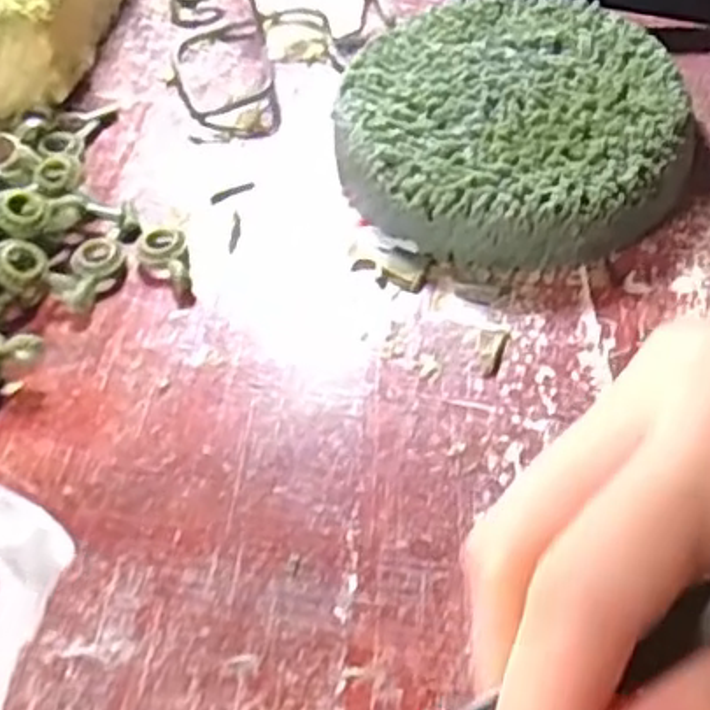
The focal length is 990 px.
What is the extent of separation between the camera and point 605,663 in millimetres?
136

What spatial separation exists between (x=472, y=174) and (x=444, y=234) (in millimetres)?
18

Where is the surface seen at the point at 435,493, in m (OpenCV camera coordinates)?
(0.019, 0.032, 0.234)

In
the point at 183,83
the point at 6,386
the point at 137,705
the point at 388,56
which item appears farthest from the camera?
the point at 183,83

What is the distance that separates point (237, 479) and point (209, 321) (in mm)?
49

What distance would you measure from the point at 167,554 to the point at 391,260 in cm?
9.6

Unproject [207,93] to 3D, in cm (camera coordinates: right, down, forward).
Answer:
(-4.8, -8.6, 32.8)

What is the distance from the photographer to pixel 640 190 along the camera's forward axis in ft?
0.854

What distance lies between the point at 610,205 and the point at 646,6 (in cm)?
10.4

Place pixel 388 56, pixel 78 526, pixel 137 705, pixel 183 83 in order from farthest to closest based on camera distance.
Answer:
pixel 183 83 → pixel 388 56 → pixel 78 526 → pixel 137 705

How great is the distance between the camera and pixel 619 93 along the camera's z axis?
0.896 feet

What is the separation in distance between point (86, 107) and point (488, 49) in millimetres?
133

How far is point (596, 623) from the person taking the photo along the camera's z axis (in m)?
0.135

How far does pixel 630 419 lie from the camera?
15.0cm

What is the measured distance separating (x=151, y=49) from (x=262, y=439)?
6.49 inches

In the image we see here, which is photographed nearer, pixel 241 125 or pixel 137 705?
pixel 137 705

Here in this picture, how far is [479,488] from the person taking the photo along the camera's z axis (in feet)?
0.765

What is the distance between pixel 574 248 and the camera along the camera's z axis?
0.860 ft

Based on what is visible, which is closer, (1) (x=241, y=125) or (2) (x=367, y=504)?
(2) (x=367, y=504)

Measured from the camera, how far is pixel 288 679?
214 millimetres

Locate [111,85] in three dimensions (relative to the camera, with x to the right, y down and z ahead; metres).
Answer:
(-0.080, -0.090, 0.334)

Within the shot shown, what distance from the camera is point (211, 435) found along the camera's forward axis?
9.88 inches

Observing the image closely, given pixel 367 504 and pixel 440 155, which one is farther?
pixel 440 155
